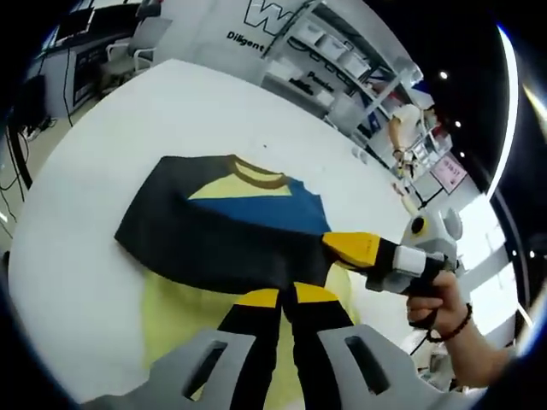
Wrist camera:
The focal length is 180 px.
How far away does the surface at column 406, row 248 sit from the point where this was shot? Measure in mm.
124 mm
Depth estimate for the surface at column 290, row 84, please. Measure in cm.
171.3 cm
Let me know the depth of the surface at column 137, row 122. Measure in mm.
264 mm
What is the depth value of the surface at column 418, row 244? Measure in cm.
15.8 cm
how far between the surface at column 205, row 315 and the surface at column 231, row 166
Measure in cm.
26.2 cm
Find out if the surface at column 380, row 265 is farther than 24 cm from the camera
no
